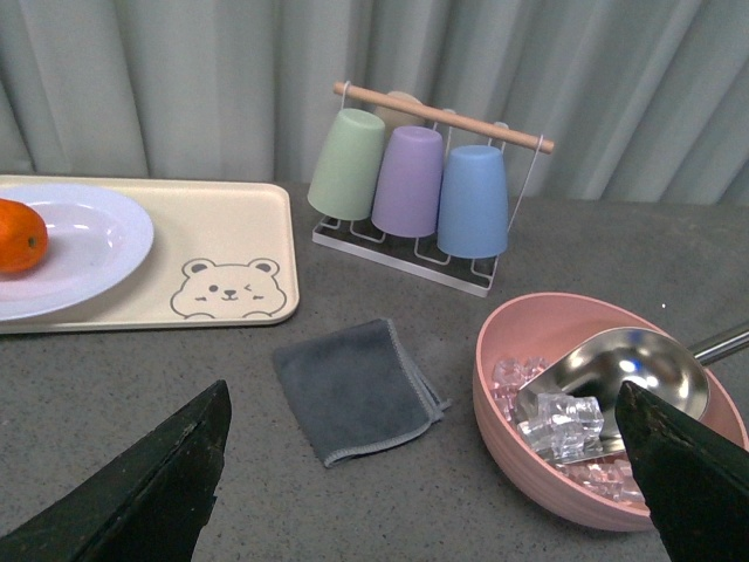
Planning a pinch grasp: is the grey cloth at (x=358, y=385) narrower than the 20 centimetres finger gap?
yes
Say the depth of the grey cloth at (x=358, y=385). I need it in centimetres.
around 42 centimetres
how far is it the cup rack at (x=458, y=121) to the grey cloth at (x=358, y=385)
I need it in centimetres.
around 31 centimetres
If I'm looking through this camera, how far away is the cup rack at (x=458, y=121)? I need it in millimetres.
around 519 millimetres
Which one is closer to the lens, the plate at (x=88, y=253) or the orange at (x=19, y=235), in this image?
the orange
